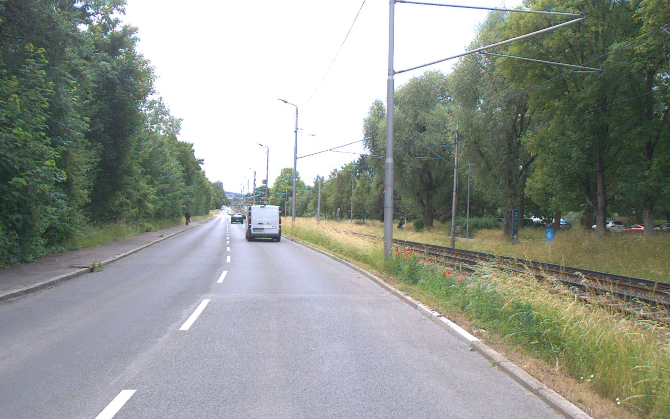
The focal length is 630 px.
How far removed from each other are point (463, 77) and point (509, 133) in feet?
19.4

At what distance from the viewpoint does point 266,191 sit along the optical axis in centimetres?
7345

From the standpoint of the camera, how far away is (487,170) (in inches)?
2063

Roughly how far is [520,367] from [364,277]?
957 centimetres

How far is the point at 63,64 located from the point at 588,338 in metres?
18.0

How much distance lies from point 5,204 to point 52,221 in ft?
10.2

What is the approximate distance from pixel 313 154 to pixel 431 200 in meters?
33.1

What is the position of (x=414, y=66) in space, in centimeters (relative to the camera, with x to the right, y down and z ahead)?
(211, -361, 1671)

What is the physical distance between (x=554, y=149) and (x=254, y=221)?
17385 mm

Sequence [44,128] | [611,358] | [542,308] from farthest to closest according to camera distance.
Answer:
1. [44,128]
2. [542,308]
3. [611,358]

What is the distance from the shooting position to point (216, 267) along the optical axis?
18056 mm

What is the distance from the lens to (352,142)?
43.5 meters

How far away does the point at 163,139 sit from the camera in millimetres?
53501

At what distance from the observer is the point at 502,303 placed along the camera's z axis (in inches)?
371

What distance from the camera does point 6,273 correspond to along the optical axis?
563 inches

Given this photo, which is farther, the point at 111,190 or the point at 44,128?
the point at 111,190

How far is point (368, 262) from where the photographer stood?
753 inches

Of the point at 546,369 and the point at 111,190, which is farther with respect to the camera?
the point at 111,190

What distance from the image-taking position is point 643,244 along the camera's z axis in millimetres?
29091

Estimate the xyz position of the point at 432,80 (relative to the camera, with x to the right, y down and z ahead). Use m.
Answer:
(10.65, -13.54, 69.28)

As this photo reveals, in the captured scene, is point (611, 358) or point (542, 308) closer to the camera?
point (611, 358)

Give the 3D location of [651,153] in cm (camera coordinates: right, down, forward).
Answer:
(1589, -268, 3177)

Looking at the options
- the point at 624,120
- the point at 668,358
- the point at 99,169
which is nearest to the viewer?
the point at 668,358
